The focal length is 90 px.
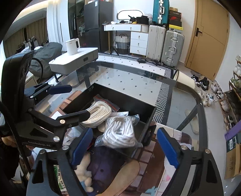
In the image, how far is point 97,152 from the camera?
0.621ft

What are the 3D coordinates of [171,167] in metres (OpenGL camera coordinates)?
(0.110, -0.151, -0.163)

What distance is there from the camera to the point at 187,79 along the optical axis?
889 mm

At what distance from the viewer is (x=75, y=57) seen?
894 mm

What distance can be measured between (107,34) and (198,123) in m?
2.359

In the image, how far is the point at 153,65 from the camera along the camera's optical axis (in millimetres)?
1530

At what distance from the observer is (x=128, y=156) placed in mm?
124

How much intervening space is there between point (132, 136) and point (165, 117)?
0.201 m

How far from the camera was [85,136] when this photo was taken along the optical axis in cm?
8.3

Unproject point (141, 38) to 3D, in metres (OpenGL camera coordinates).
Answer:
(0.304, 1.241, -1.406)

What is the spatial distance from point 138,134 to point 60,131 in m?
0.175

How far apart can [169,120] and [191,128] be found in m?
0.089

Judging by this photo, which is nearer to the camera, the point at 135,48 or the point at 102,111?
the point at 102,111

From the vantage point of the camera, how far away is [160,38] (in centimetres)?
123.2

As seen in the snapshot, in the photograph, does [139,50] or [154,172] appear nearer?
[154,172]

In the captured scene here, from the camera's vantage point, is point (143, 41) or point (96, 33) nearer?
point (143, 41)

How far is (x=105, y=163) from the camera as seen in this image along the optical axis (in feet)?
0.566
